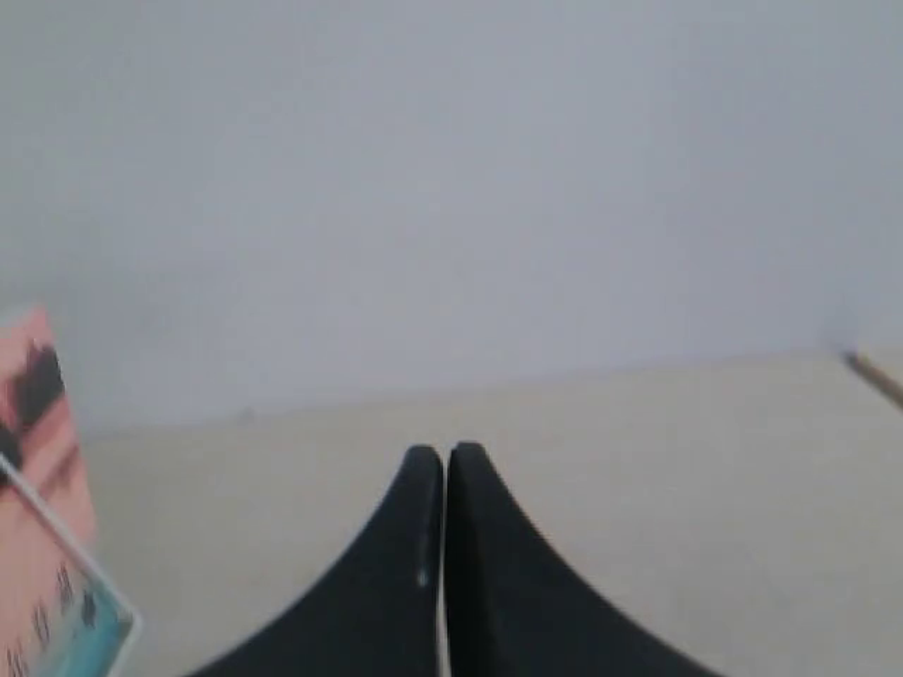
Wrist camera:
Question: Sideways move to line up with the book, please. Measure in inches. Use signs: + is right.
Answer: -8.3

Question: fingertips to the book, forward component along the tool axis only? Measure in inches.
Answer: 8.1

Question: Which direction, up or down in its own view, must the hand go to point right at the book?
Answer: down

